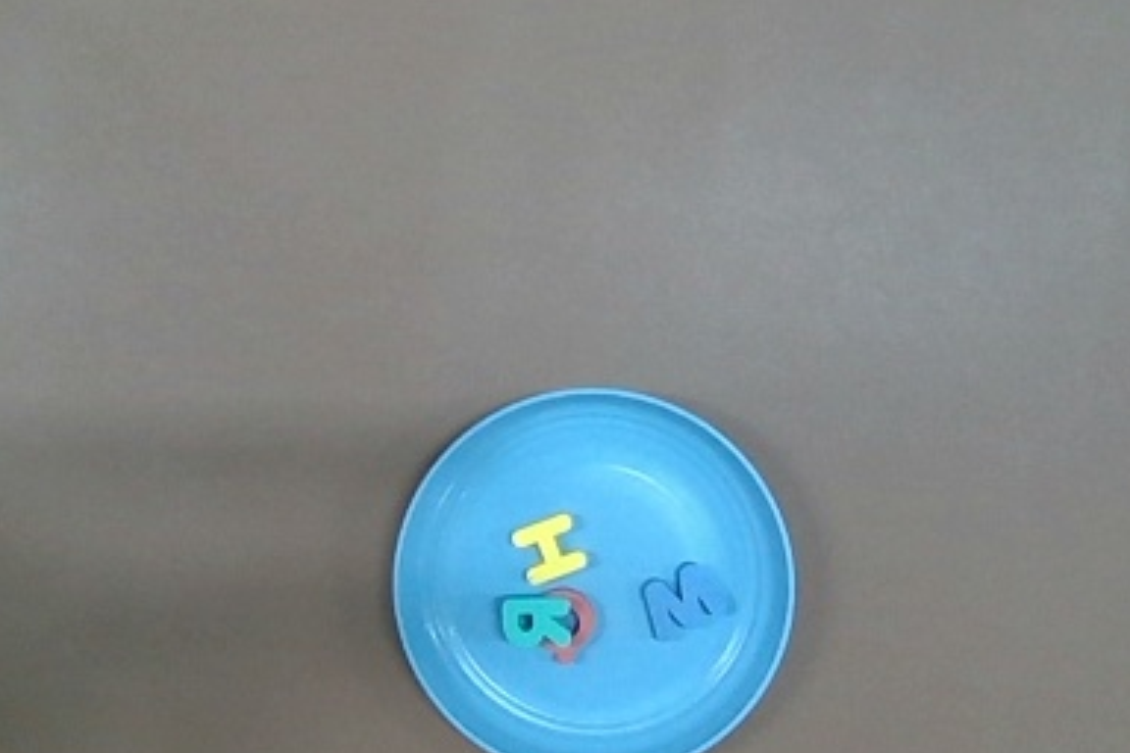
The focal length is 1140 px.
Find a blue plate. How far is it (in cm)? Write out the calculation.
Location: (592, 563)
Endpoints: (395, 585), (793, 585)
Size in the image = 793 - 395 = 398 px
Physical size ~ 19.7 cm
Depth = focal length * physical size / size in the image = 1140 * 19.7 / 398 = 56.4 cm
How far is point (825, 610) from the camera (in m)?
0.58
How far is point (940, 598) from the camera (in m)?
0.57
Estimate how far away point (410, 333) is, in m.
0.58
